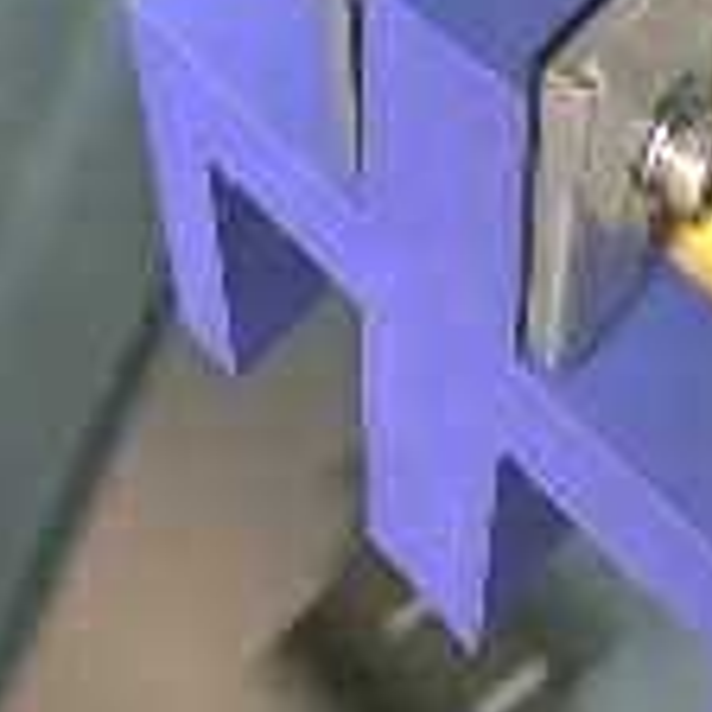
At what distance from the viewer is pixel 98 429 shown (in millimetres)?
545

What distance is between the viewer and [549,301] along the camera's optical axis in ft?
0.435

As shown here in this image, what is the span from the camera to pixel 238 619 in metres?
0.499

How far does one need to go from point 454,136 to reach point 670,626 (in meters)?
0.317

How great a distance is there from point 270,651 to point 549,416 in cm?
32.4

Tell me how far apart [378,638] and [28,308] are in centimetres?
22.1

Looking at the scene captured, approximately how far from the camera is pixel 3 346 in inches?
20.52

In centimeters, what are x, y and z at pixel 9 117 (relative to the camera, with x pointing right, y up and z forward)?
(-16.8, 8.7, 50.1)

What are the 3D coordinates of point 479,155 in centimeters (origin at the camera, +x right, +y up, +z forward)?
(1.6, 2.0, 13.1)

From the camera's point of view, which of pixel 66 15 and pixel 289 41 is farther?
pixel 66 15

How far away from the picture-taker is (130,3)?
188 mm

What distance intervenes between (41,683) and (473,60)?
492 millimetres

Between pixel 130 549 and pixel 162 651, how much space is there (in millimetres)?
45

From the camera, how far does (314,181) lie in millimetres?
165

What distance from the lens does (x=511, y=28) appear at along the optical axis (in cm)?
12.7

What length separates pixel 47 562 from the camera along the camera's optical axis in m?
0.556

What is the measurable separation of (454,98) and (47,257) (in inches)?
16.61

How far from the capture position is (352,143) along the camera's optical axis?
0.155m

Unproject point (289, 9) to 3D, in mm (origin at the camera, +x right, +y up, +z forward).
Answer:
(-12, 47, 185)
